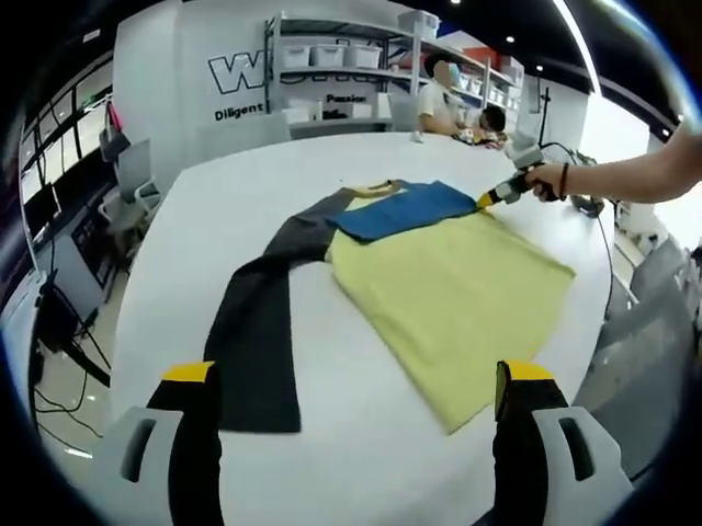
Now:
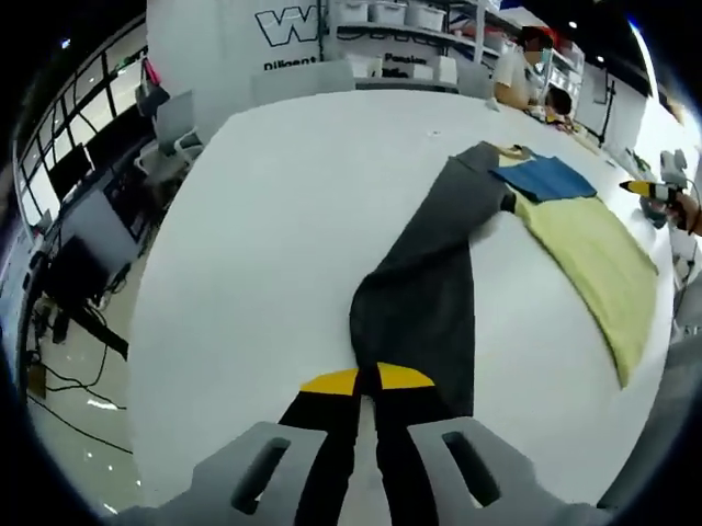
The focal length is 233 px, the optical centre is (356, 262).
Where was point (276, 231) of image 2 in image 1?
[208, 274]
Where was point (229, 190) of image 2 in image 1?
[178, 244]
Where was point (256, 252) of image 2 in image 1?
[195, 289]
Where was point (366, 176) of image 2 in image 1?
[272, 228]
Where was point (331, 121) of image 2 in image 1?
[259, 178]
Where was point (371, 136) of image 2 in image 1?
[285, 190]
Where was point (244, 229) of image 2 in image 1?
[187, 274]
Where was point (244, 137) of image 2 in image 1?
[190, 196]
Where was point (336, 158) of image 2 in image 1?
[254, 214]
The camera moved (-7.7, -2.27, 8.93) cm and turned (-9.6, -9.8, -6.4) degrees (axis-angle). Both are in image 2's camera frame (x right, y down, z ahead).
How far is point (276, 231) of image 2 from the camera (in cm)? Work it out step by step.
Same point in image 1: (208, 274)
Lens distortion: too large to triangulate
Estimated depth ≈ 21.5 cm
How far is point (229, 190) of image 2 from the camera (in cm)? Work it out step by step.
Same point in image 1: (178, 244)
Lens distortion: too large to triangulate
Estimated depth ≈ 27.6 cm
